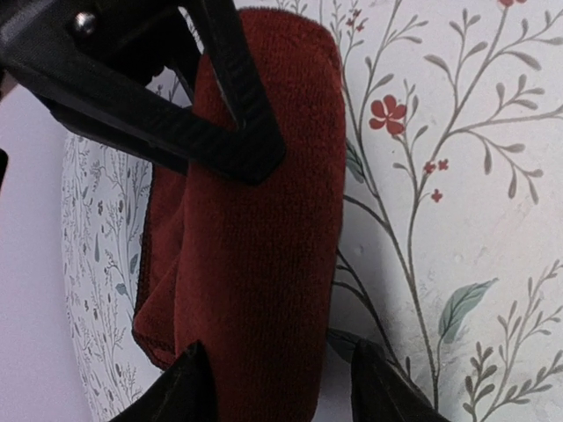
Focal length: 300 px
(1) Identify the one closer to the camera: the spot at pixel (48,296) or the spot at pixel (110,200).
Solution: the spot at pixel (110,200)
(2) Identify the one closer to the camera: the spot at pixel (112,393) or the spot at pixel (512,166).
Solution: the spot at pixel (512,166)
(3) Identify the one closer to the camera: the spot at pixel (121,263) or the spot at pixel (501,200).
Solution: the spot at pixel (501,200)
(4) Camera-to-spot at pixel (517,191) range?
Solution: 0.07 m
(5) Find the real distance, not the image one, between the spot at pixel (112,393) and the spot at pixel (110,200).
Solution: 0.23 m
(6) How far does the spot at pixel (48,296) sit from the spot at pixel (517,191)?
Solution: 0.58 m
(7) Estimate the distance that separates the spot at pixel (501,200) and the spot at pixel (121,263).
Solution: 0.26 m
